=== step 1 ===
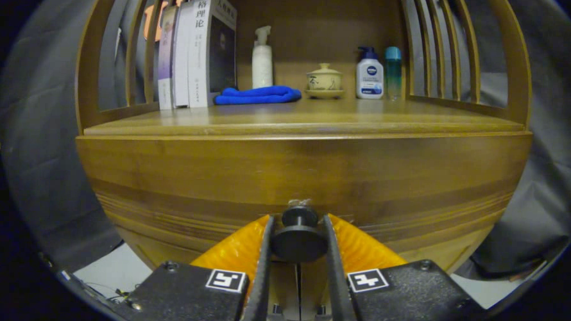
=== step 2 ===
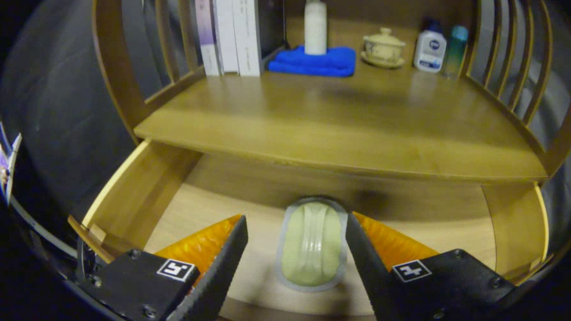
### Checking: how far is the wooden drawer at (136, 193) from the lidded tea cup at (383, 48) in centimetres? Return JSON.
{"result_cm": 43.2}

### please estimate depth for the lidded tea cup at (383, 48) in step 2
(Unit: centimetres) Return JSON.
{"result_cm": 26.5}

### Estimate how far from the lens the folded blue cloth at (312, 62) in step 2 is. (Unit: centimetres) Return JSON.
{"result_cm": 26.6}

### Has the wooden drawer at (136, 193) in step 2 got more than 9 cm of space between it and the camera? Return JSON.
{"result": true}

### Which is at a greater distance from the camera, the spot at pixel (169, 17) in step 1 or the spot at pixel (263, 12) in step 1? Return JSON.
{"result": "spot at pixel (263, 12) in step 1"}

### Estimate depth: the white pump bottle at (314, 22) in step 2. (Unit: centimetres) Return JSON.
{"result_cm": 27.9}

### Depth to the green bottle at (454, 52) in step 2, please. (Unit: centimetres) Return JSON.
{"result_cm": 23.5}

